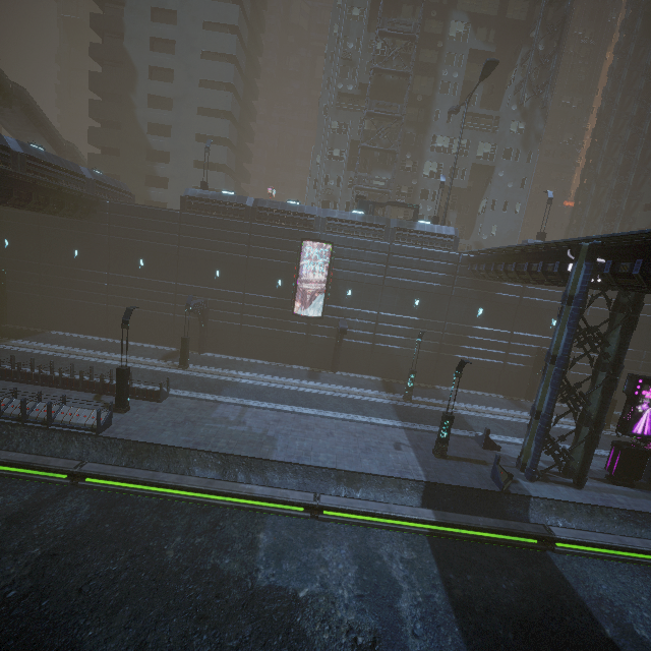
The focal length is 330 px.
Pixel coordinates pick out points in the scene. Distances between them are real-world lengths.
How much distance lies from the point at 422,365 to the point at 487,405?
610cm

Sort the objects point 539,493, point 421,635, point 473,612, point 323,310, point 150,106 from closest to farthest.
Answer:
point 421,635 → point 473,612 → point 539,493 → point 323,310 → point 150,106

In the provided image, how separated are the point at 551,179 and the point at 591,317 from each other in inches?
1954

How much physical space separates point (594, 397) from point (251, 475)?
57.5 feet

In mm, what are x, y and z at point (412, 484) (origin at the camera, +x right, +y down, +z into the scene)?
(4114, 7531, 15398)

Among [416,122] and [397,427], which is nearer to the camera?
[397,427]

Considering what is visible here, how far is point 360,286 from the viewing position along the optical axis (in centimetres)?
2855

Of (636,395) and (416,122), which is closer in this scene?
(636,395)

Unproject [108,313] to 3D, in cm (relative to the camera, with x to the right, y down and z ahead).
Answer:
(-1942, -105, 2911)

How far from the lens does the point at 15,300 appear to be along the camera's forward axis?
29.0 metres

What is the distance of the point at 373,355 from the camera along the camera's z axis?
29.6 meters

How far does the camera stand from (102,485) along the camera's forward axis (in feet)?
44.0

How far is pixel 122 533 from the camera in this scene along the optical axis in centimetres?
1162

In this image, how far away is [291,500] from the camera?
13430mm

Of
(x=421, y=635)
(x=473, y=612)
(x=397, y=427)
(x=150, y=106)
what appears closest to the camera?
(x=421, y=635)

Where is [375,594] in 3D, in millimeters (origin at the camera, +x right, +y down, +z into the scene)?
(1665, 8898, 10766)

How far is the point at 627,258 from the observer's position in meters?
13.2

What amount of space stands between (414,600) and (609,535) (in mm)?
9972

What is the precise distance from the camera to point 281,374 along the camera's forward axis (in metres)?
26.8

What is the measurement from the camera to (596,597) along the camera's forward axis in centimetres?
1186

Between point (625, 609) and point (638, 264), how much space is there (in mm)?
12449

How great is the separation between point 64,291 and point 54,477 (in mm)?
21458

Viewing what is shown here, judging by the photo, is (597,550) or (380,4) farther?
(380,4)
